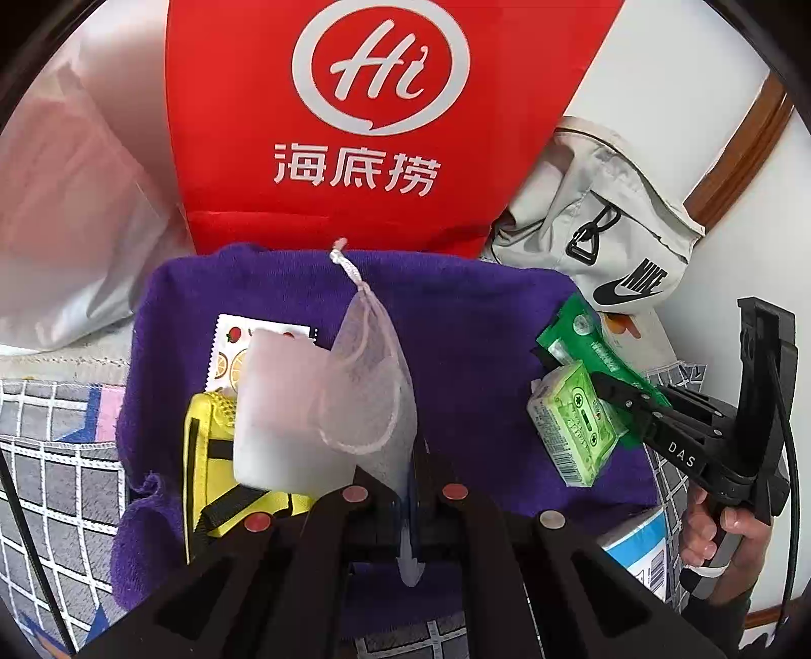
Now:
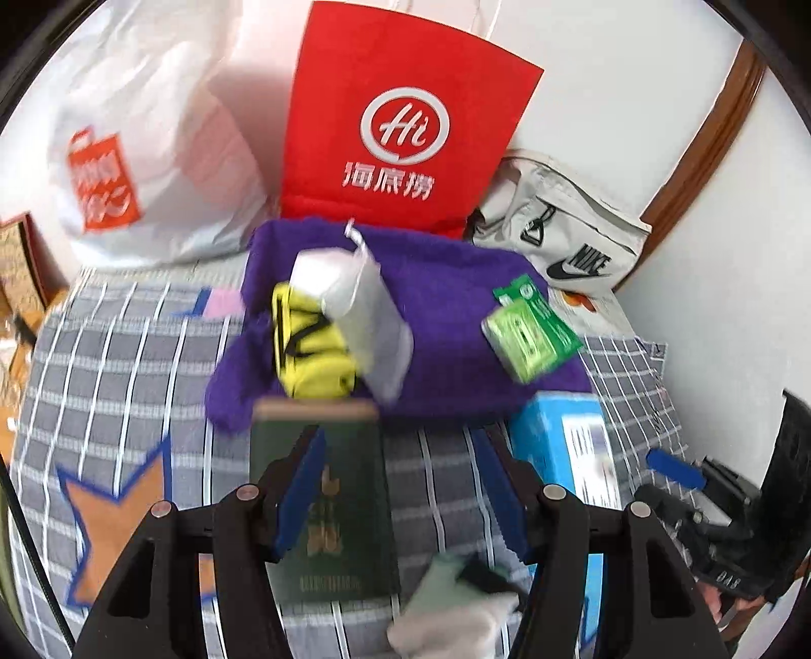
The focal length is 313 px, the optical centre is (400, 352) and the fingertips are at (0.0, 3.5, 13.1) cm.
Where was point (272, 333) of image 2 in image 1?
[178, 499]
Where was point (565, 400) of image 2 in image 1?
[632, 537]
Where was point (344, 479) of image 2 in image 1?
out of view
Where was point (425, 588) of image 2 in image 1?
out of view
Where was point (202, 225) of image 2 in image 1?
[68, 296]
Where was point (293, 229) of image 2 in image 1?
[204, 270]
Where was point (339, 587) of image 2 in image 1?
out of view
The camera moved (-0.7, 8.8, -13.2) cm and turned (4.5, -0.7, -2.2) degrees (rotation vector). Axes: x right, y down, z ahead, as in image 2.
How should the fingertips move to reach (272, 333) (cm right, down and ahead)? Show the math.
Same point in image 1: (178, 499)
Lens distortion: too large to triangulate
Depth by eye ≈ 23.0 cm
Right of the camera ≈ -10.0 cm
Down from the camera ≈ -1.5 cm
Offset = (right, down, depth) - fingertips = (-10.0, -1.5, 23.0) - (0.0, 3.5, 13.1) = (-10.0, -5.0, 9.9) cm
Between the fingers? no
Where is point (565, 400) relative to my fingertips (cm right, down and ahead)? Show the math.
Same point in image 1: (632, 537)
Lens distortion: too large to triangulate
Depth by eye ≈ 24.3 cm
Right of the camera ≈ 14.3 cm
Down from the camera ≈ 4.2 cm
Offset = (right, down, depth) - fingertips = (14.3, 4.2, 24.3) - (0.0, 3.5, 13.1) = (14.3, 0.7, 11.2) cm
Between the fingers? no
